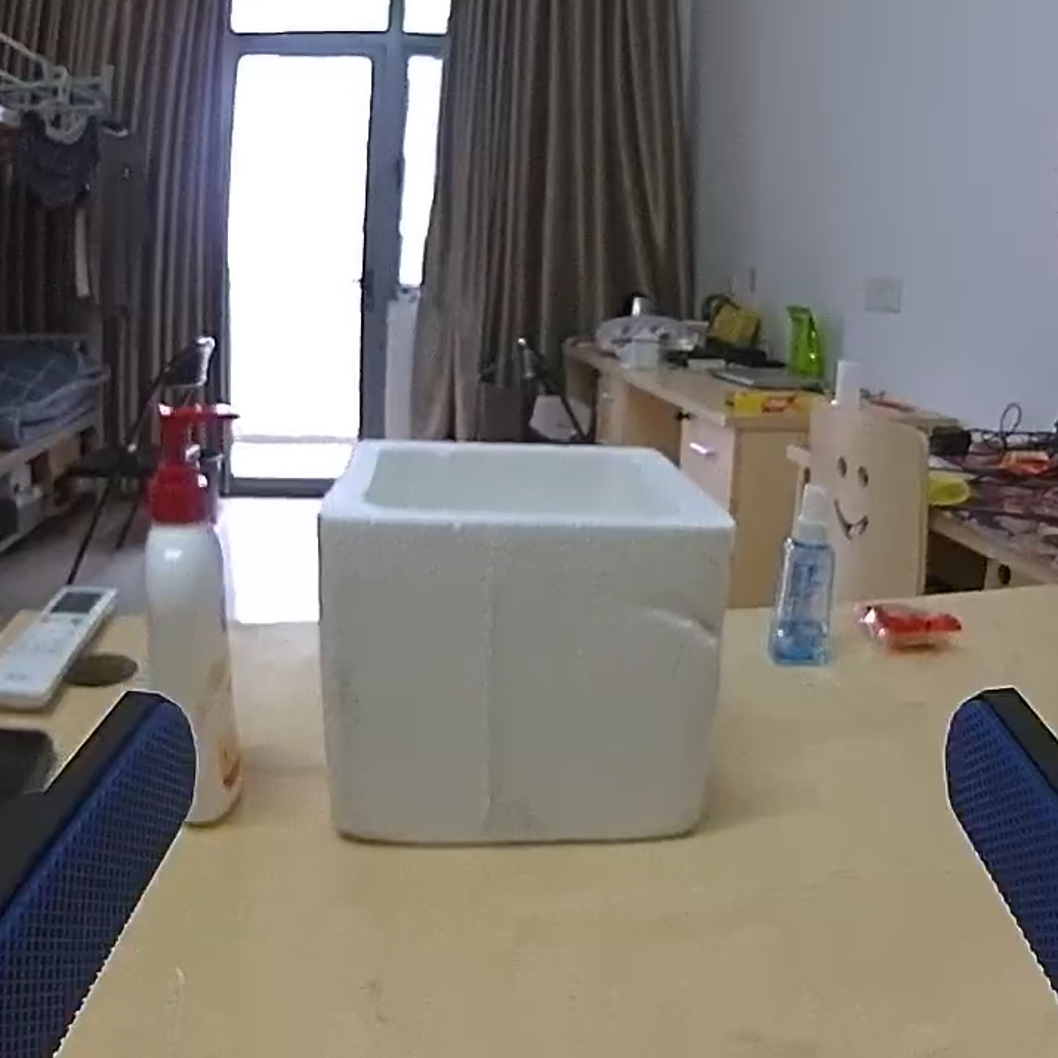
> If a laser pointer's dot moved from the white remote at [52, 644] to the blue spray bottle at [799, 586] on a screen displaying this picture, would it travel right or left?
Right.
> Looking at a see-through print of this image from the printed side, is the white remote at [52, 644] to the right or left of the red packet at [907, 626]?
Left.
> If crop_x is updated from the lotion pump bottle at [190, 626]'s center x to the blue spray bottle at [799, 586]'s center x, does the crop move toward the left or right?
Right.
> Which would be the incorrect pick if the instruction was 'take the one on the left in this view', the red packet at [907, 626] or the lotion pump bottle at [190, 626]?
The red packet.
